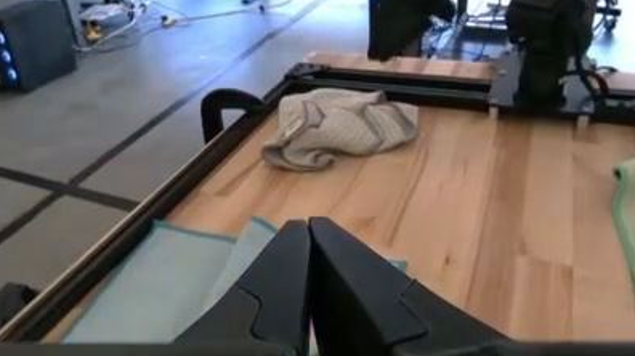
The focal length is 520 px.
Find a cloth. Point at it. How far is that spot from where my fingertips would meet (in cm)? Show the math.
Where the fingertips would meet: at (305, 241), depth ≈ 11.0 cm
Cloth: at (335, 121), depth ≈ 66.9 cm
Forward = object depth − fingertip depth = 66.9 − 11.0 = 55.9 cm
Right of the fingertips ≈ 9.1 cm
Down from the fingertips ≈ -5.8 cm
Total distance = √(forward² + right² + down²) = √(55.9² + 9.1² + (-5.8)²) = 56.9 cm
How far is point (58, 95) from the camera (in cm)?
318.9
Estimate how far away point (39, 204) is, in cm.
216.0
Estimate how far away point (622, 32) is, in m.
2.690
